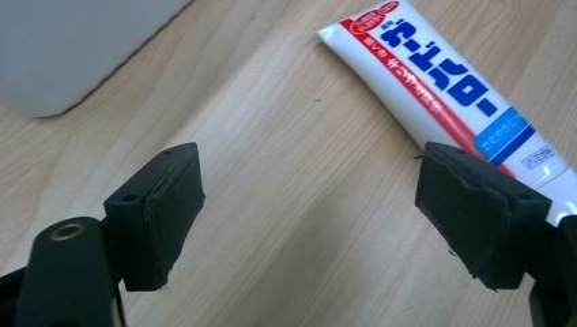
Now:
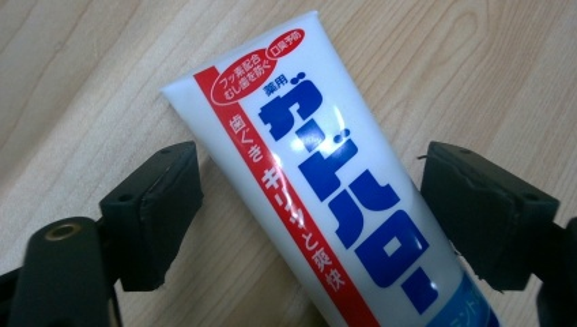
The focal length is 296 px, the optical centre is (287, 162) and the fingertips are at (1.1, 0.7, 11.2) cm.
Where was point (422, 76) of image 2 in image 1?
[470, 34]
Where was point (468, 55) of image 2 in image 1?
[500, 22]
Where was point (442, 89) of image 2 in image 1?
[485, 41]
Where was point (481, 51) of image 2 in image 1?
[509, 20]
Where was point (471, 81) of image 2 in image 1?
[504, 37]
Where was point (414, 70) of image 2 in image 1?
[464, 30]
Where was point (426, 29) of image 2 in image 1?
[470, 7]
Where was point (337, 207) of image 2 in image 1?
[434, 73]
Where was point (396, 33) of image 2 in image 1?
[451, 9]
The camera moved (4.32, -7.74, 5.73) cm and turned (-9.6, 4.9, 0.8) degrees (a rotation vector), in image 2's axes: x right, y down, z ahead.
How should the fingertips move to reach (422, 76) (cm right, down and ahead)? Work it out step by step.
Same point in image 1: (470, 34)
Lens distortion: small
With the camera's turn undone = (470, 34) rotated by (9.6, -4.9, -0.8) degrees = (449, -24)
Disparity in y = -24 − 76 = -100 px
Pixels from centre = -24 − 162 = -186 px
Depth = (focal length × move down − pixels from centre × move ahead) ÷ disparity = (296 × (-7.74) − (-186) × 5.73) ÷ (-100) = (-2291.04 − (-1065.78)) ÷ (-100) = -1225.26 ÷ (-100) = 12.3 cm
Right of the camera = (x − centre x) × depth ÷ focal length = (422 − 287) × 12.3 ÷ 296 = 5.6 cm
Down from the camera = (y − centre y) × depth ÷ focal length = (76 − 162) × 12.3 ÷ 296 = -3.6 cm
Offset = (right, down, depth) − fingertips = (5.6, -3.6, 12.3) − (1.1, 0.7, 11.2) = (4.5, -4.3, 1.1) cm
Between the fingers? no
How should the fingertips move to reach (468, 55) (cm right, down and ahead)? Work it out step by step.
Same point in image 1: (500, 22)
Lens distortion: small
With the camera's turn undone = (500, 22) rotated by (9.6, -4.9, -0.8) degrees = (480, -37)
Disparity in y = -37 − 55 = -92 px
Pixels from centre = -37 − 162 = -199 px
Depth = (focal length × move down − pixels from centre × move ahead) ÷ disparity = (296 × (-7.74) − (-199) × 5.73) ÷ (-92) = (-2291.04 − (-1140.27)) ÷ (-92) = -1150.77 ÷ (-92) = 12.5 cm
Right of the camera ≈ 7.8 cm
Down from the camera ≈ -4.6 cm
Offset = (right, down, depth) − fingertips = (7.8, -4.6, 12.5) − (1.1, 0.7, 11.2) = (6.7, -5.3, 1.3) cm
Between the fingers? no
